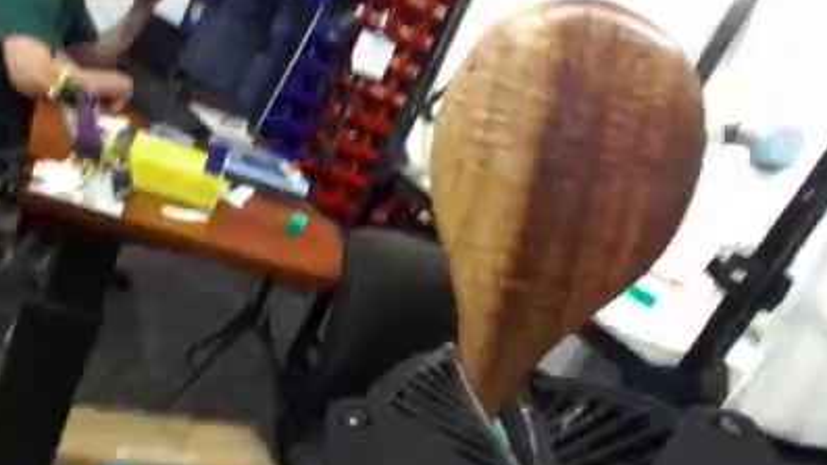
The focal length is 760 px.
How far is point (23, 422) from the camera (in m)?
1.482
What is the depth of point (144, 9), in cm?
207.2
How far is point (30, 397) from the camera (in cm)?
146.1
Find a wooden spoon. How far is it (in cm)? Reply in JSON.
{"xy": [561, 188], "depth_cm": 16.7}
